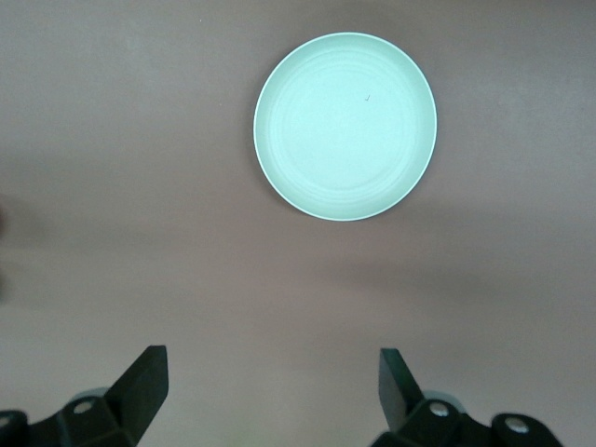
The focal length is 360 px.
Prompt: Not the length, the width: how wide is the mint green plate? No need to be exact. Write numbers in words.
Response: Twenty-three centimetres.

